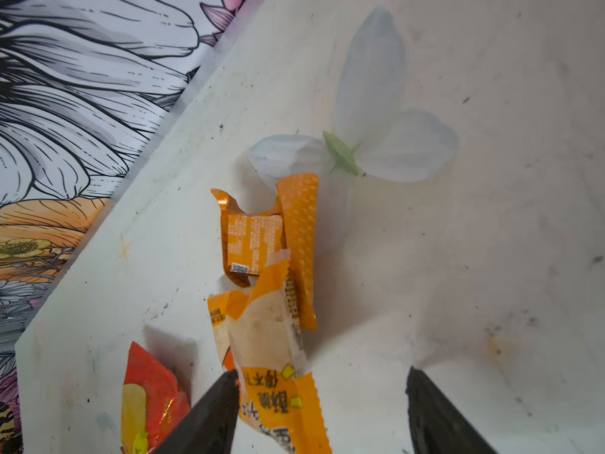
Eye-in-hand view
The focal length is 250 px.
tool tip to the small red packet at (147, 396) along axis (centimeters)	6
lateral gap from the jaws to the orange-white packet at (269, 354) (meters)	0.02 left
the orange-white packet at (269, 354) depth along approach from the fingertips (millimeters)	12
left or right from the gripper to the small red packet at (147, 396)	left
